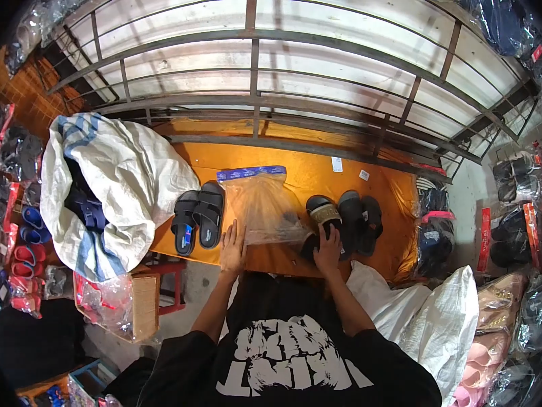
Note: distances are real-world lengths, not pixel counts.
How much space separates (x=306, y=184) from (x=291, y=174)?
0.08 m

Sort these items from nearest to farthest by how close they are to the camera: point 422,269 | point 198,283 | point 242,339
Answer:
1. point 242,339
2. point 422,269
3. point 198,283

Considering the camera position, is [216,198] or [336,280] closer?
[336,280]

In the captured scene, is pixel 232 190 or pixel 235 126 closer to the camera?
pixel 232 190

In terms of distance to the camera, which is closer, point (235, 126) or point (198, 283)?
point (235, 126)

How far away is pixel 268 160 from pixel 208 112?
428mm

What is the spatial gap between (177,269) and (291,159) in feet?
3.63

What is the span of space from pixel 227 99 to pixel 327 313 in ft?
2.25

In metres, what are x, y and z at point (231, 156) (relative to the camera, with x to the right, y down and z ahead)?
(-0.177, -0.207, 0.899)

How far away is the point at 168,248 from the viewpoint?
2.570 feet

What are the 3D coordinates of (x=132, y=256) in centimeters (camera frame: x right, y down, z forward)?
(-50.9, 18.8, 62.4)

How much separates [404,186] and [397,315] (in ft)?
2.03

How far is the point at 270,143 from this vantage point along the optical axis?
31.32 inches

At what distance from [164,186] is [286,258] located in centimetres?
55.3

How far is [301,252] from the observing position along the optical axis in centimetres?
76.1

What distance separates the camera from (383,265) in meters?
0.78

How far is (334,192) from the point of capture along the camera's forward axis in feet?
2.78

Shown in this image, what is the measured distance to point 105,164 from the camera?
0.57m

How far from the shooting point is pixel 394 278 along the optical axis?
2.385 feet

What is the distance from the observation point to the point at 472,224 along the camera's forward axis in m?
0.69

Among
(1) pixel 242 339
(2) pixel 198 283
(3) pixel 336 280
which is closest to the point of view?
(1) pixel 242 339

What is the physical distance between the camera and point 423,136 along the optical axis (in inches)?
22.59

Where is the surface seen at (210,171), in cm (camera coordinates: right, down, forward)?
(-26.4, -13.9, 88.1)
